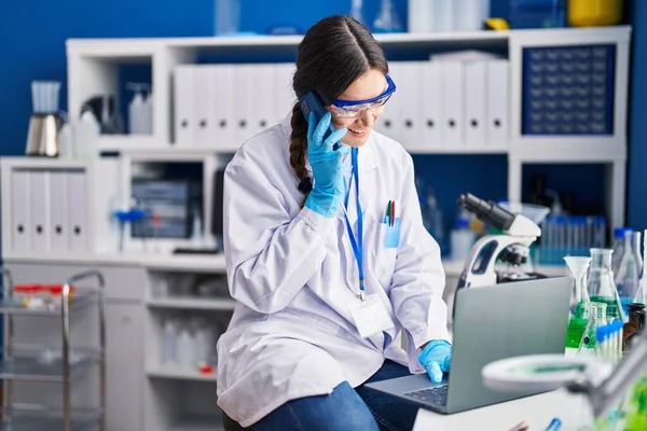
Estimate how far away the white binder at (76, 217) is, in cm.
341.8
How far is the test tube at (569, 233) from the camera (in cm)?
318.4
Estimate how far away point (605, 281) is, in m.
1.747
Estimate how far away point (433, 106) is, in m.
3.242
